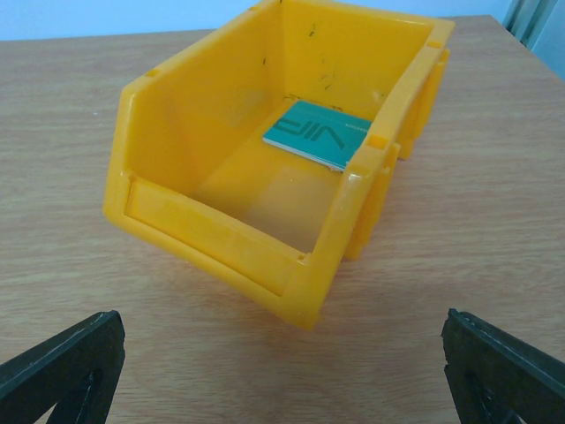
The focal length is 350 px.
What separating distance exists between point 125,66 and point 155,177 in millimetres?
212

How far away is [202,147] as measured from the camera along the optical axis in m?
0.209

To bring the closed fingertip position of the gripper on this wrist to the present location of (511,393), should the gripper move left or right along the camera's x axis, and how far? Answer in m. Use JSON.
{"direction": "right", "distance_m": 0.045}

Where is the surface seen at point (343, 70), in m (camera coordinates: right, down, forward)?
(0.044, -0.096, 0.238)

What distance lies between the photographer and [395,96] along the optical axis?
5.78 inches

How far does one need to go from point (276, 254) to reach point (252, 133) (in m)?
0.135

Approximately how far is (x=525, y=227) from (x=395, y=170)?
0.080 metres

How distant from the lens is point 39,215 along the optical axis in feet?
0.697

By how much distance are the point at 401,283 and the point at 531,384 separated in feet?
0.373

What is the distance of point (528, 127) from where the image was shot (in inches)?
10.00

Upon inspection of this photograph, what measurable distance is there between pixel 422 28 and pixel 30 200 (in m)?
0.262

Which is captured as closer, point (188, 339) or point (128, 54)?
point (188, 339)

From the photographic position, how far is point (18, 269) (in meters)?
0.187

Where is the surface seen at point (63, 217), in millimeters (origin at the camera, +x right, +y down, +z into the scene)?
(-133, 5, 211)

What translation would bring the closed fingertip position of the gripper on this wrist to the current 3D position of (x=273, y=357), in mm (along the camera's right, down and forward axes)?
(-4, 32, 58)

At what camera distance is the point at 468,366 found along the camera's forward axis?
0.082m

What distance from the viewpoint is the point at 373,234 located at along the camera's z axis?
19.5 cm

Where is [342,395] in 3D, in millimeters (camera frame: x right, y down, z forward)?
(26, 77, 143)

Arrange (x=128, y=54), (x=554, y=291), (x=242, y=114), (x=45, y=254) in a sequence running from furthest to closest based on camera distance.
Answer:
(x=128, y=54) → (x=242, y=114) → (x=45, y=254) → (x=554, y=291)

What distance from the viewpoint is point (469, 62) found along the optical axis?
320mm

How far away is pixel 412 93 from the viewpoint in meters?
0.149

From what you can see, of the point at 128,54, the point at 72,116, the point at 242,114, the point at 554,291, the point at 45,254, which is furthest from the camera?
the point at 128,54

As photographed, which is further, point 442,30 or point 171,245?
point 442,30

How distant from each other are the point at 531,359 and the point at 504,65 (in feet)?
1.100

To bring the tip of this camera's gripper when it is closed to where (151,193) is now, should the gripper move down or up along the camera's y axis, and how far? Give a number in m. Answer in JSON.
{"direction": "up", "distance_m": 0.041}

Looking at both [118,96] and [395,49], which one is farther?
[118,96]

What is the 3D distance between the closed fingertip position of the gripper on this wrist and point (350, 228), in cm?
4.7
